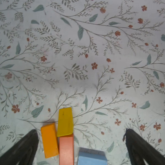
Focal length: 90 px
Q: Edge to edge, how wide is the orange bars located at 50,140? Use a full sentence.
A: To grasp the orange bars located at 50,140, the gripper must open about 31 mm.
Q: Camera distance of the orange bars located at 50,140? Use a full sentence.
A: The estimated depth of the orange bars located at 50,140 from the camera is 194 mm.
